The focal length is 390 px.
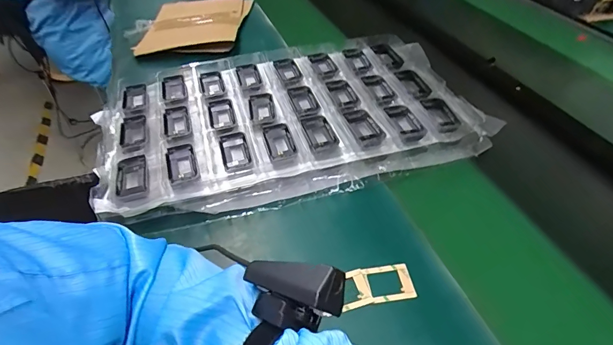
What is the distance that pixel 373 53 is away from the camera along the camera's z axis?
2.214 ft

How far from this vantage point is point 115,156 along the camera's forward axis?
20.36 inches

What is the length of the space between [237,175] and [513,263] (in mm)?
519

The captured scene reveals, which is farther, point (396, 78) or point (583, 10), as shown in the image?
point (583, 10)

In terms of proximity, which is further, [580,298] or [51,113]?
[51,113]

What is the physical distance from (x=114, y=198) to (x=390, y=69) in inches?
17.94

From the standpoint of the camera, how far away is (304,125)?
1.787ft

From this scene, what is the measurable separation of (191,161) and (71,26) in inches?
38.67

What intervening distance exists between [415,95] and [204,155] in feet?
1.065

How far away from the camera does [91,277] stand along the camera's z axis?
0.271 m

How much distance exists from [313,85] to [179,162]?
0.798 ft

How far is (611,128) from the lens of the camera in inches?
45.83

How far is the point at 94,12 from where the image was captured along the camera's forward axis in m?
1.106

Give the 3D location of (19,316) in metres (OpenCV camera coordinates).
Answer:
(-0.156, 0.078, 0.211)

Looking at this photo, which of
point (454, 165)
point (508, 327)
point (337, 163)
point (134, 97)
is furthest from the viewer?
point (508, 327)

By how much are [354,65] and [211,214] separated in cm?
34.5

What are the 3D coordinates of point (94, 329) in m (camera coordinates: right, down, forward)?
(-0.141, 0.104, 0.258)

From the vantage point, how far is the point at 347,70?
64.2cm

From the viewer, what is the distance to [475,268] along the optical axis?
2.320 feet

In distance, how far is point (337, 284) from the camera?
0.838ft

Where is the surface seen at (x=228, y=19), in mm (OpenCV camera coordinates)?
(-173, -339, 863)

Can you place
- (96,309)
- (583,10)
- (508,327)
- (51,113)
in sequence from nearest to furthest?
(96,309)
(508,327)
(583,10)
(51,113)

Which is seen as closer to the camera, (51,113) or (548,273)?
(548,273)
